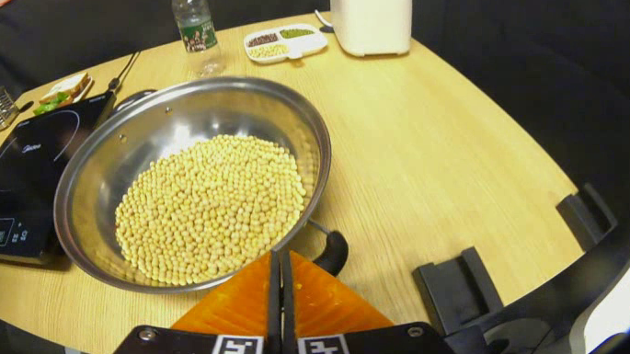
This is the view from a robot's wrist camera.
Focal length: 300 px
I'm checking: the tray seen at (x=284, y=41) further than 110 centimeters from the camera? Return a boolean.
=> false
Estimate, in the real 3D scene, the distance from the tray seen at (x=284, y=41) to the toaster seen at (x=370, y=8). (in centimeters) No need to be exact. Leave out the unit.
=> 19
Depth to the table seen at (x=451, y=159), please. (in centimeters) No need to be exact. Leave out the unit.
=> 30
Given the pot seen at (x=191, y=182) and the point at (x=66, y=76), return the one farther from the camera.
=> point at (x=66, y=76)
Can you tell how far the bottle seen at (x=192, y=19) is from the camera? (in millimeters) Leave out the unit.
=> 374
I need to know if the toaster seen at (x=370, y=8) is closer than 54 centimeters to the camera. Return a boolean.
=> true
